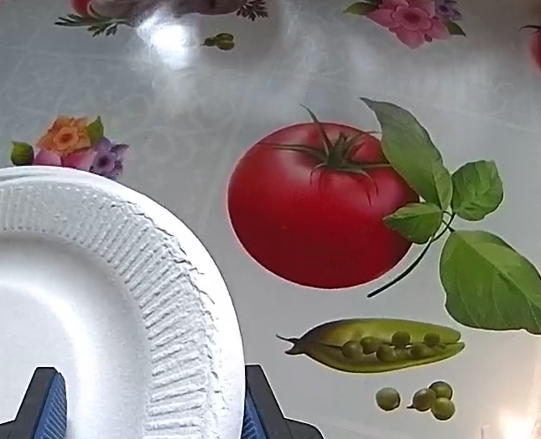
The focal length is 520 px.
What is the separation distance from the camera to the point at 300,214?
18.4 centimetres

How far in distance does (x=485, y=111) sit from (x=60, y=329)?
186 mm

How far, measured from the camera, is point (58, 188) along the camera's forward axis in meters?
0.14

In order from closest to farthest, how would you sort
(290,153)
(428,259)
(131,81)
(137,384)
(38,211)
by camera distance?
(137,384) < (38,211) < (428,259) < (290,153) < (131,81)

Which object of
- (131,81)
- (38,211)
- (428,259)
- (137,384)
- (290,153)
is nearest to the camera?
(137,384)

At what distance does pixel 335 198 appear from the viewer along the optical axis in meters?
0.19

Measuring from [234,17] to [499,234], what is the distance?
0.16 metres

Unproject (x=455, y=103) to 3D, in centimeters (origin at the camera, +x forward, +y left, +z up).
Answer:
(20.9, -8.1, 4.9)

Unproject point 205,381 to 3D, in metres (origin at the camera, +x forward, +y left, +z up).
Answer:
(0.108, 0.013, -0.035)

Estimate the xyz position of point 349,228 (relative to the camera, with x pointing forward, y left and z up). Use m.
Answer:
(0.181, -0.028, -0.003)

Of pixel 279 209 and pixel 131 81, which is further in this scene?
pixel 131 81

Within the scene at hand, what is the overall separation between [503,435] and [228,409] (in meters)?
0.10

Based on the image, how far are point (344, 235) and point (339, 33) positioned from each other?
0.348 feet

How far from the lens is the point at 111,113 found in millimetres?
211

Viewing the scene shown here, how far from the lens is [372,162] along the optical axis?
0.637 feet

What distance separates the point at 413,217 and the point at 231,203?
6.6 centimetres

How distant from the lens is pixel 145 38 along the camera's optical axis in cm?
23.5

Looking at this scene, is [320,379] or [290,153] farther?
[290,153]

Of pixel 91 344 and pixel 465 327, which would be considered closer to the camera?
pixel 91 344

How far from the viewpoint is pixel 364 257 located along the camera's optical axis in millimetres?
175

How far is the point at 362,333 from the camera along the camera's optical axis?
16.3cm

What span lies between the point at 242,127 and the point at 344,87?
0.05 metres

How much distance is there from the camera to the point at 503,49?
227mm
